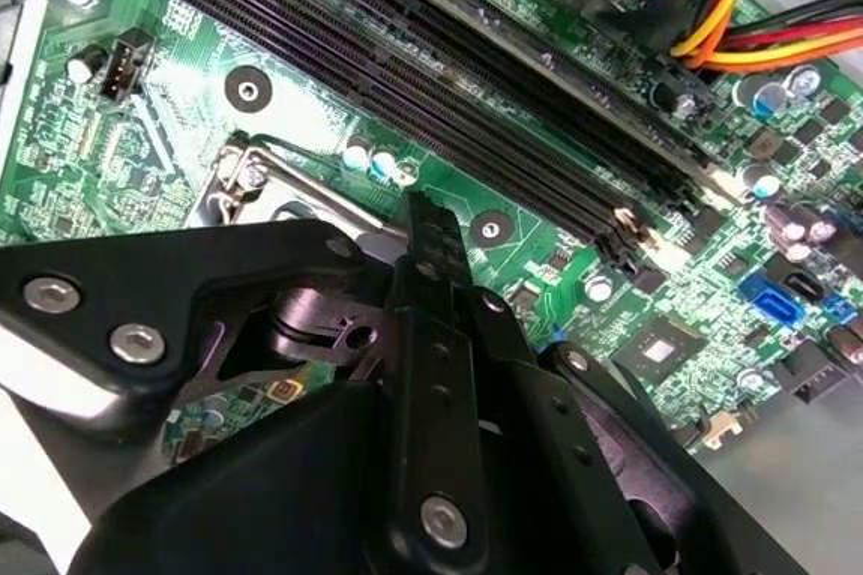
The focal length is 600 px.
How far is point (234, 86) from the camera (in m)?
0.149
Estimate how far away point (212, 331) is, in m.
0.095
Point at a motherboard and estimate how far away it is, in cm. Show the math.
Pixel: (631, 192)
Endpoints: (48, 5), (846, 231)
Span in pixels = √((846 - 48)² + (231 - 5)²) = 829 px
Actual span ≈ 20.7 cm
Distance from the camera = focal length × actual span / span in pixels = 600 × 20.7 / 829 = 15.0 cm
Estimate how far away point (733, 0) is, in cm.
9.6
